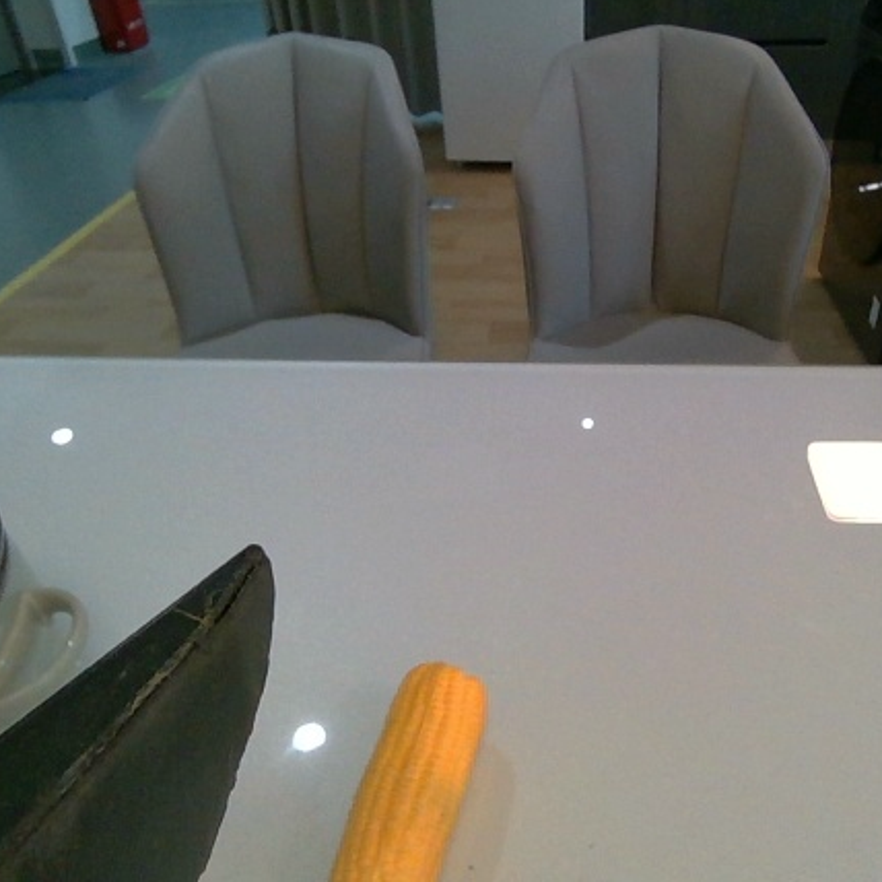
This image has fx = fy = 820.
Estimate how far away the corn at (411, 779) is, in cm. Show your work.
Real size ≈ 5.0 cm
Edge pixels: (366, 765), (464, 796)
Apparent size = √((464 - 366)² + (796 - 765)²) = 103 px
Distance from the camera = focal length · real size / apparent size = 820 · 5.0 / 103 = 39.8 cm
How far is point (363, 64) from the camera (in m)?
1.186
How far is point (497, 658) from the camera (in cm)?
50.7
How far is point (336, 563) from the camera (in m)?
0.585
